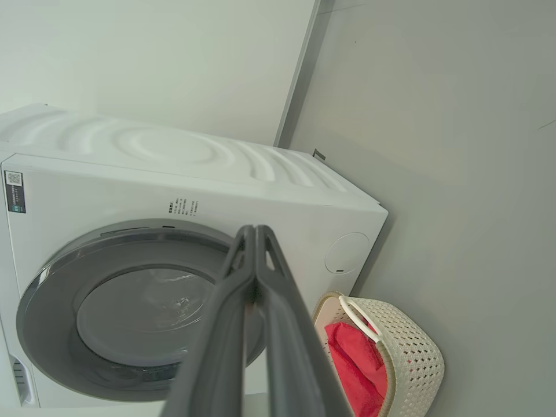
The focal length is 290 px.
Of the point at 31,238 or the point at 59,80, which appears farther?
the point at 59,80

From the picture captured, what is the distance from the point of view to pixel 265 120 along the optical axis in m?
0.850

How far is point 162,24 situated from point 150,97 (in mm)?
174

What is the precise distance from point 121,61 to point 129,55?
0.024m

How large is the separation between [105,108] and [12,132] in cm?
39.4

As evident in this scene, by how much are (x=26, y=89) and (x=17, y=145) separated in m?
0.462

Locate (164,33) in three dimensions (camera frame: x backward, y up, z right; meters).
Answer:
(-0.658, 0.427, -0.277)

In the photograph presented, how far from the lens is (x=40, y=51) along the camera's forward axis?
1.905 ft

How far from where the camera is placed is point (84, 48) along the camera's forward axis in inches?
23.87

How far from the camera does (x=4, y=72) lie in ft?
1.884

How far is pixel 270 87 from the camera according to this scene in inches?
31.75

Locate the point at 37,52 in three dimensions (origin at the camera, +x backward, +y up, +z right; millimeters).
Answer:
(-580, 363, -555)

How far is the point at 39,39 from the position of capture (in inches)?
22.50

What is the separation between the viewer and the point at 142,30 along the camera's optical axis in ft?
2.096

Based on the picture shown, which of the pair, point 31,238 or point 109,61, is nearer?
point 31,238

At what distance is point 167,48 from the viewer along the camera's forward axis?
0.672m

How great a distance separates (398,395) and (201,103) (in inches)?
29.47

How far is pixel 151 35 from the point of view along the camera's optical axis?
65.0cm

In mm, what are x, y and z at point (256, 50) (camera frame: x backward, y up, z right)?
(-752, 422, -57)

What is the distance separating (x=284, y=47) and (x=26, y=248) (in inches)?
29.71
